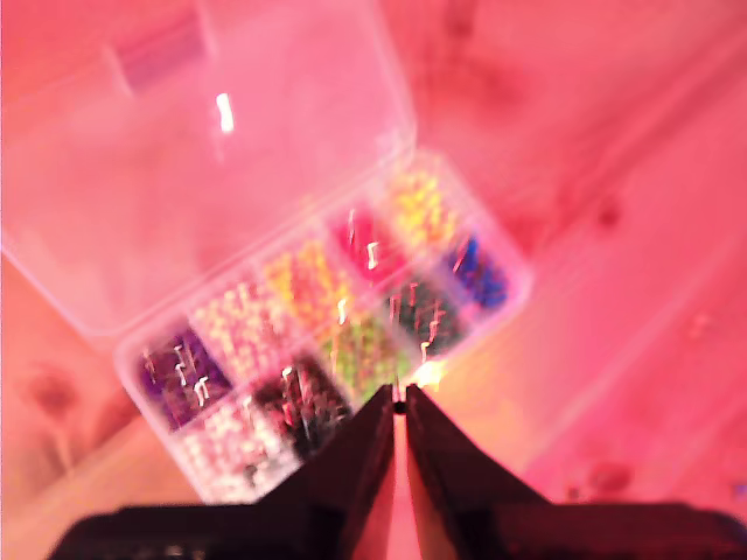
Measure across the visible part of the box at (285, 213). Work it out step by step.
True span ≈ 14.3 cm
Endpoints: (82, 333), (414, 137)
Apparent span = √((414 − 82)² + (333 − 137)²) = 386 px
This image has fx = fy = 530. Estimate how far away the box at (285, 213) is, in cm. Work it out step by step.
Distance from the camera = focal length × true span ÷ apparent span = 530 × 14.3 ÷ 386 = 19.6 cm
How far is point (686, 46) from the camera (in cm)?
25.5
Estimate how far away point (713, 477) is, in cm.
19.8
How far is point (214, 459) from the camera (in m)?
0.166
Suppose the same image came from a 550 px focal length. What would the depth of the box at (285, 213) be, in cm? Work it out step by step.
Distance from the camera = focal length × true span ÷ apparent span = 550 × 14.3 ÷ 386 = 20.4 cm
